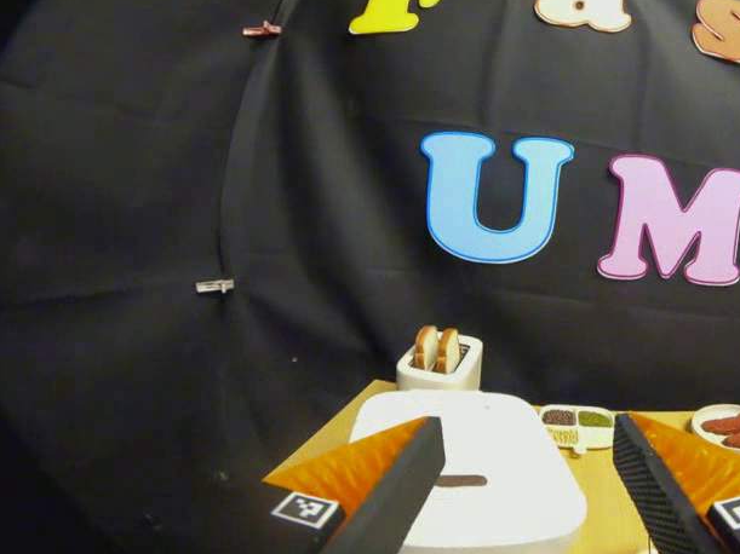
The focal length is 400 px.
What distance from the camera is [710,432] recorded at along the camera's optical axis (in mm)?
490

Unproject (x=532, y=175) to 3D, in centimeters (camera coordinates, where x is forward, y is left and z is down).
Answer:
(73.7, -33.3, -24.5)

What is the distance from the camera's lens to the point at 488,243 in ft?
2.638

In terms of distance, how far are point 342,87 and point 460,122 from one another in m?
0.333

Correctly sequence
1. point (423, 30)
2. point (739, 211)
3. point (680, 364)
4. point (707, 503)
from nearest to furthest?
point (707, 503) < point (739, 211) < point (680, 364) < point (423, 30)

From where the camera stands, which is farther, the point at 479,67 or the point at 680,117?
the point at 479,67

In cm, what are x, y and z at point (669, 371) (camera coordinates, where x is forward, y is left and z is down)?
(67.9, -66.5, 27.9)

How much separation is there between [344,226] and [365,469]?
818 mm

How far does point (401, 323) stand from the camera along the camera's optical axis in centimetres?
90.6

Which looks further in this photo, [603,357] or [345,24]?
[345,24]

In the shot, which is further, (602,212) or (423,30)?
(423,30)

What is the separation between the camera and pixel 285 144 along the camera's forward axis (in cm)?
94.0

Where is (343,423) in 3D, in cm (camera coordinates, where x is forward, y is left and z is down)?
(74.3, 7.7, 33.2)

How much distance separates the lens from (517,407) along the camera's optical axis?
0.498 meters

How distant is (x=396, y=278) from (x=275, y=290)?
32.6cm

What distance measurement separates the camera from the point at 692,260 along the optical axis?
0.618m

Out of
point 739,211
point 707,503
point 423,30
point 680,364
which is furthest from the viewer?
point 423,30

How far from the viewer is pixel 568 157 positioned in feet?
2.282

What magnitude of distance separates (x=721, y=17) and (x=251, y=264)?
56.03 inches

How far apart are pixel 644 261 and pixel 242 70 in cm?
114.5

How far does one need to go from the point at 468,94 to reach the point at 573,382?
79.9 cm

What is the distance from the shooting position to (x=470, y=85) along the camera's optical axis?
752 mm

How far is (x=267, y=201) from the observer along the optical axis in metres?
0.964
